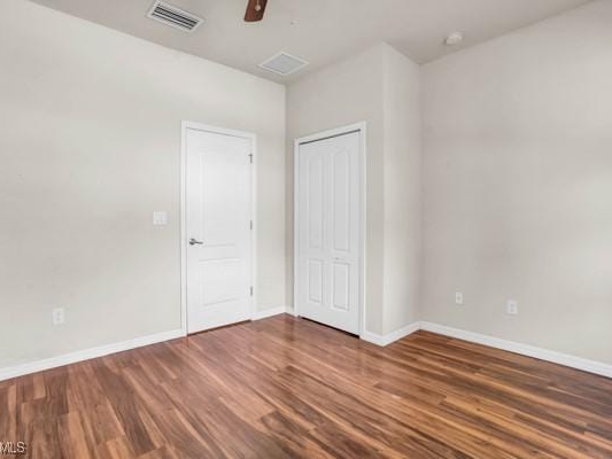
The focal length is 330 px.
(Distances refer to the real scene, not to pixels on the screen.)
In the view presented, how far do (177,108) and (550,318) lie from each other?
12.9 feet

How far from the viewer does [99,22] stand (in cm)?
282

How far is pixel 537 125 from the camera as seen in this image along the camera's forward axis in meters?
2.95

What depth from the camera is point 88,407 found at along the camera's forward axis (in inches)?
83.3

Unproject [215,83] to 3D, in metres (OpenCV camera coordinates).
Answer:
(-0.99, -1.60, 3.60)

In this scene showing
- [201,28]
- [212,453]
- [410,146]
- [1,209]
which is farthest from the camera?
[410,146]

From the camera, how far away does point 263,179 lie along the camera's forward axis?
4.06 meters

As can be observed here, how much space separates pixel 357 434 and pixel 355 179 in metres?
2.33

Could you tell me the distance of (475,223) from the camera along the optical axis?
333 cm

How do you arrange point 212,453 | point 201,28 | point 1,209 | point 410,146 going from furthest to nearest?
point 410,146 → point 201,28 → point 1,209 → point 212,453

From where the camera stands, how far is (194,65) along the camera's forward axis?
135 inches

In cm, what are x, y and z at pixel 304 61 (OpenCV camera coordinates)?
(-2, -181, 358)

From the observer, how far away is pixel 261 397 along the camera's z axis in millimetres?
2270

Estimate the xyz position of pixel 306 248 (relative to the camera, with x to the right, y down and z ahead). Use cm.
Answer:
(-1, 23, 401)

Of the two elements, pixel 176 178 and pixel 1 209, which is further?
pixel 176 178

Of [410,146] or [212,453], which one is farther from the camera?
[410,146]

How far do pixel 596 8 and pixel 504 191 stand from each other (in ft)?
4.91

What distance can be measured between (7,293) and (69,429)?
126 centimetres

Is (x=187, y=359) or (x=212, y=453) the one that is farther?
(x=187, y=359)

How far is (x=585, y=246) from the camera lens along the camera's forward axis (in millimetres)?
2736

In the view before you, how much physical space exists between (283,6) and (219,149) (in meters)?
1.56

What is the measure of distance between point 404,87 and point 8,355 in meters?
4.20

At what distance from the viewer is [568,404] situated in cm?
224
